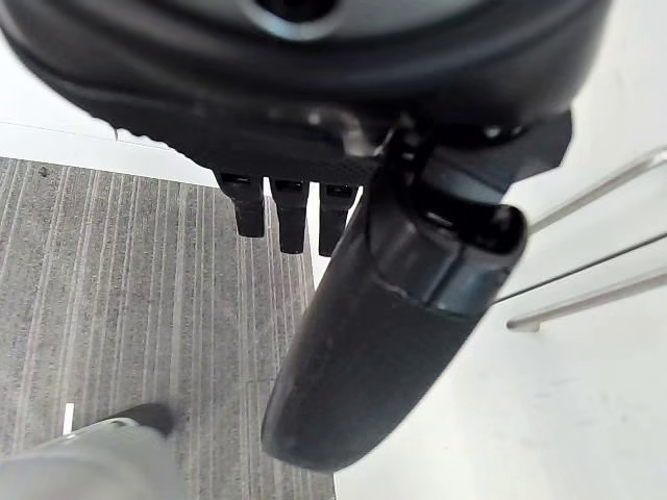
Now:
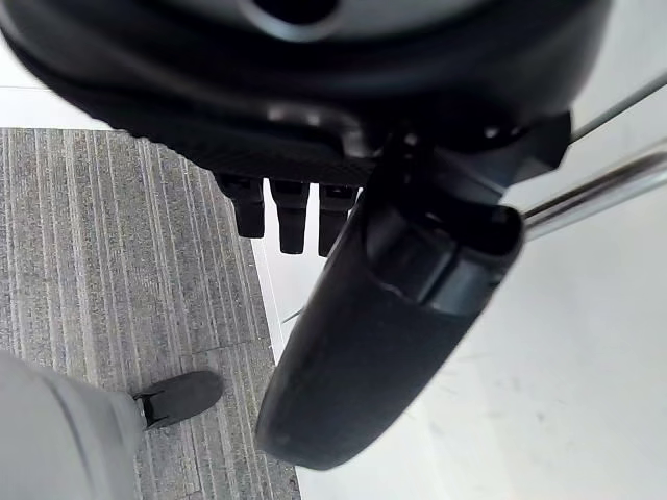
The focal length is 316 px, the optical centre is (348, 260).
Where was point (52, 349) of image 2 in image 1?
[145, 362]
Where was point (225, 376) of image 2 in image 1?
hidden
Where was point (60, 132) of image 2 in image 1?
[178, 184]
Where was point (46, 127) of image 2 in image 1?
[168, 179]
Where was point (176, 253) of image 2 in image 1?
[254, 291]
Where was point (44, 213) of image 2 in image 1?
[157, 245]
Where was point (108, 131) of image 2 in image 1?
[214, 187]
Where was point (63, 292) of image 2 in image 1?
[161, 313]
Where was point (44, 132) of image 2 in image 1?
[166, 182]
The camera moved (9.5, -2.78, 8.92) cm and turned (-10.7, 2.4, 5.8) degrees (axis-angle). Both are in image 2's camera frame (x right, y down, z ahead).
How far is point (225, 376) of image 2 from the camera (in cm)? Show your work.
Same point in image 1: hidden, so can't triangulate
Estimated depth ~ 58.9 cm
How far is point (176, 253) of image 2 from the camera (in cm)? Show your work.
Same point in image 1: (254, 291)
Lens distortion: small
Corrected for the turn = (254, 291) rotated by (10.7, -2.4, -5.8) degrees = (240, 242)
Shift in x = 240 - 176 = 64 px
Pixels from centre = 240 - 348 = -108 px
Depth = (focal length * move right - pixels from centre * move ahead) / shift = (316 * 9.5 - (-108) * 8.92) / 64 = (3002 - (-963.36)) / 64 = 3965.36 / 64 = 62.0 cm
